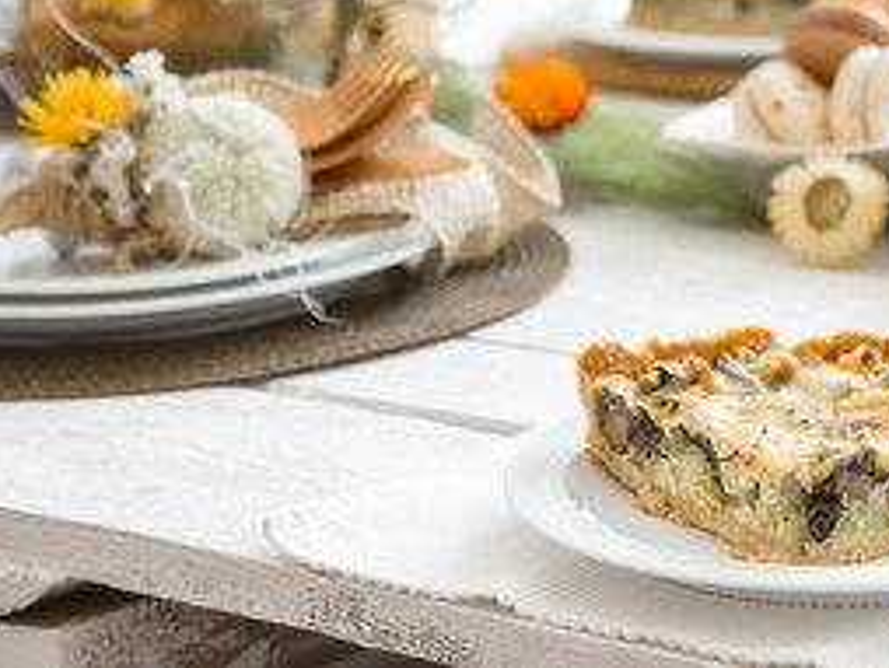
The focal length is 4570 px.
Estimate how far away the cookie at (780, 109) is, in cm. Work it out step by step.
Edge pixels: (733, 103), (828, 104)
Real size: about 3.8 cm
Size in pixels = sqrt((828 - 733)^2 + (104 - 103)^2) = 95 px
Depth = focal length * real size / size in pixels = 4570 * 3.8 / 95 = 182.8 cm
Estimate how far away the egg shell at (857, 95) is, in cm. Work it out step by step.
Edge pixels: (865, 45), (846, 146)
Real size: about 4.0 cm
Size in pixels = sqrt((865 - 846)^2 + (146 - 45)^2) = 103 px
Depth = focal length * real size / size in pixels = 4570 * 4.0 / 103 = 177.5 cm
